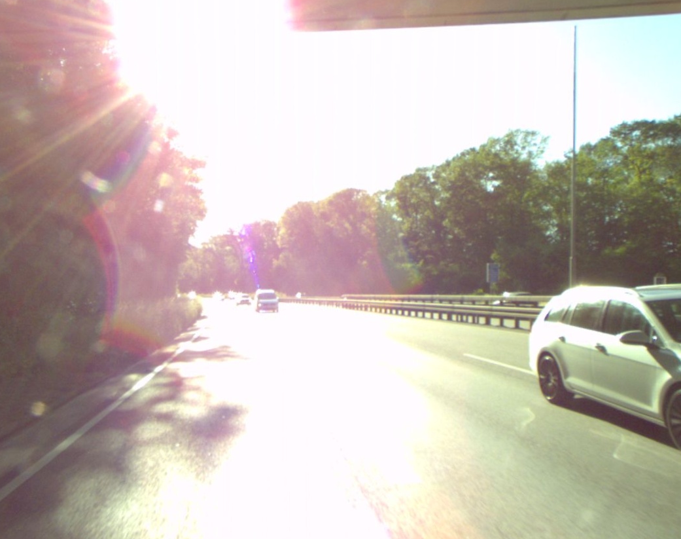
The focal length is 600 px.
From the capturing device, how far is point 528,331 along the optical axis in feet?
27.5

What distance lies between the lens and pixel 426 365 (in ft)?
42.3

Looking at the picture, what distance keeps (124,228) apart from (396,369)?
2599 cm

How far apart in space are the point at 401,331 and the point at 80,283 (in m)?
13.2

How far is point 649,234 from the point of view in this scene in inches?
3295

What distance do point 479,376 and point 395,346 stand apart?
5903 mm

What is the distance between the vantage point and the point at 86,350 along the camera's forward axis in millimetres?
12516

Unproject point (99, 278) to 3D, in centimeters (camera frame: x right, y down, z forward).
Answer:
(-1253, 49, 2898)

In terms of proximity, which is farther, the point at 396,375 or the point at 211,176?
the point at 211,176

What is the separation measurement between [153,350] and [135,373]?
4466 mm

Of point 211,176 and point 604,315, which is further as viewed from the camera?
point 211,176

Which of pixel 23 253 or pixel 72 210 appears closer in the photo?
pixel 23 253

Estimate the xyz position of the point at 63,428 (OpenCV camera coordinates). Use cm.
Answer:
(-363, 206, 718)

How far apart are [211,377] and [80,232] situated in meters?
21.9

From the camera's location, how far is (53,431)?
7.07 meters

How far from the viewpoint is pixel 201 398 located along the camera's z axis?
9.29 metres

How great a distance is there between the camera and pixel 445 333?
21190mm

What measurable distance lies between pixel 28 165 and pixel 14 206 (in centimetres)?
153

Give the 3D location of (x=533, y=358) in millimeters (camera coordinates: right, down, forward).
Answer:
(2492, 1220, 8405)

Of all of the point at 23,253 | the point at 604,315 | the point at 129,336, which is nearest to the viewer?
the point at 604,315

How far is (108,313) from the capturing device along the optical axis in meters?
16.9

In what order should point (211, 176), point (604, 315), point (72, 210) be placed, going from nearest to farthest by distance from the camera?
1. point (604, 315)
2. point (72, 210)
3. point (211, 176)

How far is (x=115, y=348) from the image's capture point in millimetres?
13060
